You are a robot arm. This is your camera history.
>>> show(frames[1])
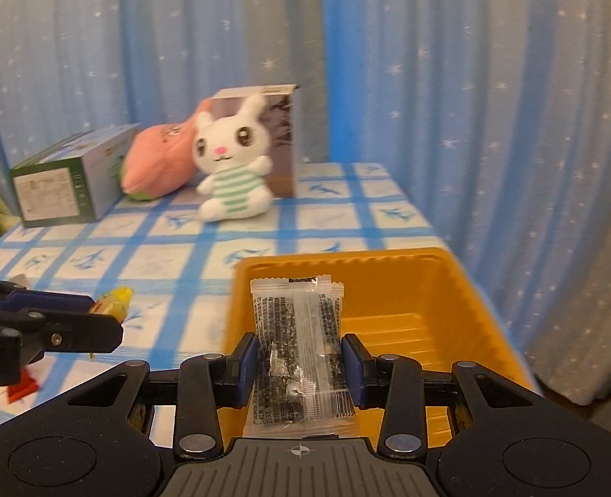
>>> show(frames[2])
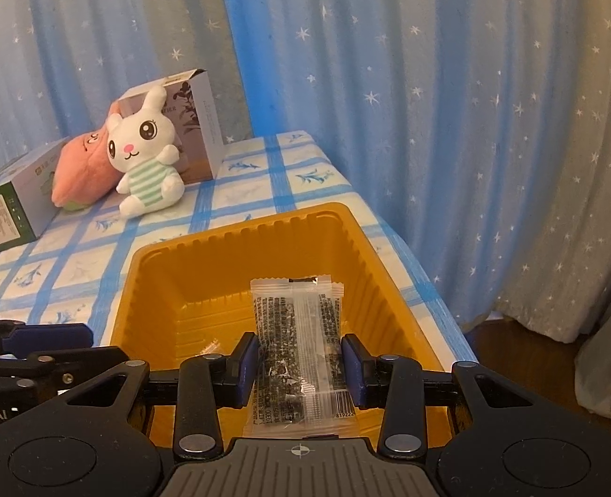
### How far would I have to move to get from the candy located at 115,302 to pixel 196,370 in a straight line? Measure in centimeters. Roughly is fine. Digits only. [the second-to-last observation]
10

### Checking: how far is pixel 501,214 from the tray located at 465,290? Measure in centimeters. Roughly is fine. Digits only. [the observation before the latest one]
54

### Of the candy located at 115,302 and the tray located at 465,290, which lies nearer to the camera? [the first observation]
candy

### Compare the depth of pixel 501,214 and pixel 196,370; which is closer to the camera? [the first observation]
pixel 196,370

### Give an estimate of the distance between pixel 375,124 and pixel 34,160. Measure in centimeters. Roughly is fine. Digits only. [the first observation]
72

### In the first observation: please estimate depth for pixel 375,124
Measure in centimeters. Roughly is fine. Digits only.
74

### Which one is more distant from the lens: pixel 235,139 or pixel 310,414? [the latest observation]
pixel 235,139

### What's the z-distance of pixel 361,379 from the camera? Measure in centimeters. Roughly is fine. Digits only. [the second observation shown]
10

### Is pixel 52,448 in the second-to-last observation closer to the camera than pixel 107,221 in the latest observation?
Yes

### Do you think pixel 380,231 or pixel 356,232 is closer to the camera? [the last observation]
pixel 356,232

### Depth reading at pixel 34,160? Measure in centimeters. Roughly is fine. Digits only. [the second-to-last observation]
52

